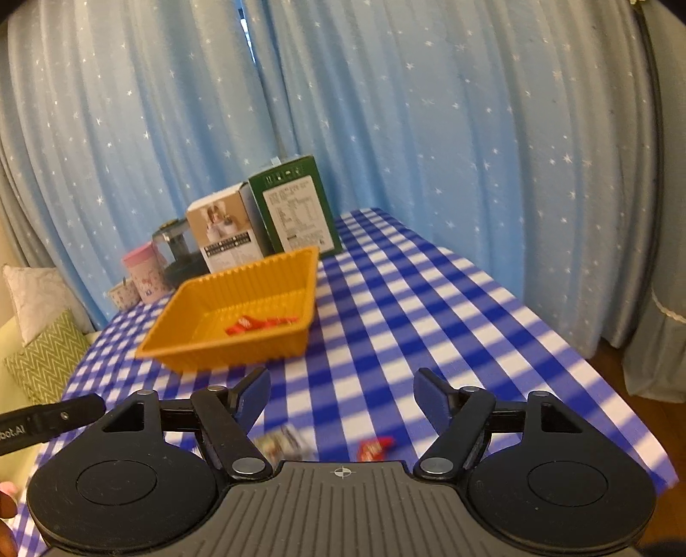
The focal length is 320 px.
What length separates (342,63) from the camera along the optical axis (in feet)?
2.312

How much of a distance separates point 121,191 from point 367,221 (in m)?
0.878

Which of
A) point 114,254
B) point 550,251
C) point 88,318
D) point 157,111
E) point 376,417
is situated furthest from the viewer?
point 88,318

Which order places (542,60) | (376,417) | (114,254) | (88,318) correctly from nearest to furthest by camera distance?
(376,417)
(542,60)
(114,254)
(88,318)

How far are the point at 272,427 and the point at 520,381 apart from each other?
25.5 centimetres

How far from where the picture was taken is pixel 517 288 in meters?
1.059

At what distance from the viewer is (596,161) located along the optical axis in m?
0.677

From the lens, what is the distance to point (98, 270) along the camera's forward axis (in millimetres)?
1105

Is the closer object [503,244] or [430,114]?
[430,114]

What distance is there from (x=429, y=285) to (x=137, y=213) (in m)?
1.024

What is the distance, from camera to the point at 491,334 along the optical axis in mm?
334

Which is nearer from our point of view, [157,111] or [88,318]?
[157,111]

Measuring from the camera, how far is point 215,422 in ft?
0.238

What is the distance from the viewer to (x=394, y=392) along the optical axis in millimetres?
312

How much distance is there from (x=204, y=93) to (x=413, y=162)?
26.32 inches

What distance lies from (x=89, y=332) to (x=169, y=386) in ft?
3.978

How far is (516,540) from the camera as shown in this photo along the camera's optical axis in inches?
1.34

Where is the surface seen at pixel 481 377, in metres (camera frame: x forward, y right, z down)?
(0.290, 0.138, 0.080)

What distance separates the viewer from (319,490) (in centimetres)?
5.0

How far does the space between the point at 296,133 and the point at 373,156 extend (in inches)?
9.00

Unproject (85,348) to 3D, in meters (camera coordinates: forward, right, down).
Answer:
(1.037, -1.105, 0.225)

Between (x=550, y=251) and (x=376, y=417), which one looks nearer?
(x=376, y=417)

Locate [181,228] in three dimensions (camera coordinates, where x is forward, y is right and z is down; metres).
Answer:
(0.690, -0.386, -0.164)
